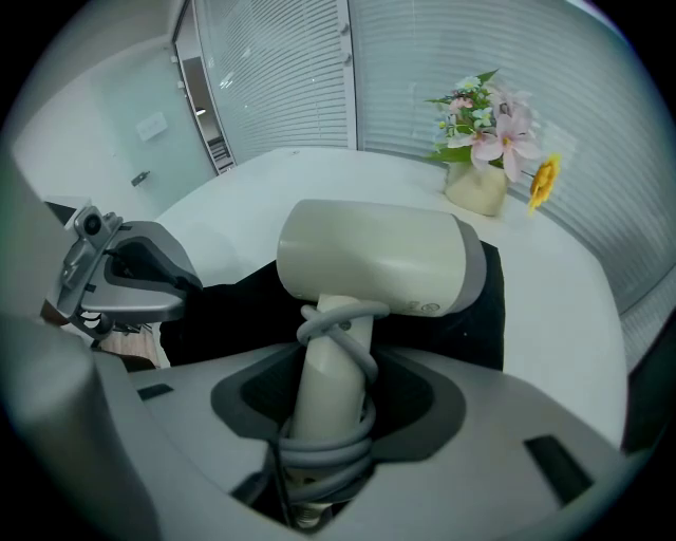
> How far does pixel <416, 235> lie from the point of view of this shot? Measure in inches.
Roughly 3.0 in.
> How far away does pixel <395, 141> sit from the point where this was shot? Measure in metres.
Roughly 0.360 m.
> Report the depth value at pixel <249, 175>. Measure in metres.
Roughly 0.382 m.
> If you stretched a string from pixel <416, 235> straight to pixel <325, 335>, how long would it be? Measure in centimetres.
Roughly 6.8 cm.
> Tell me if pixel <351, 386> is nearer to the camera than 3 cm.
No.
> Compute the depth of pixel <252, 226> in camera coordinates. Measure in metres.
Roughly 0.217 m.
